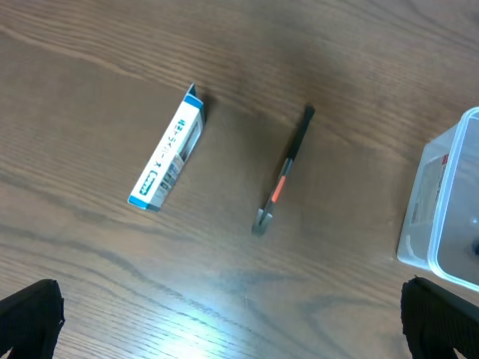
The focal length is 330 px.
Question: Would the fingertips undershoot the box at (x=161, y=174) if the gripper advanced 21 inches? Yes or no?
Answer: No

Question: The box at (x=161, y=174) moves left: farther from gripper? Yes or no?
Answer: Yes

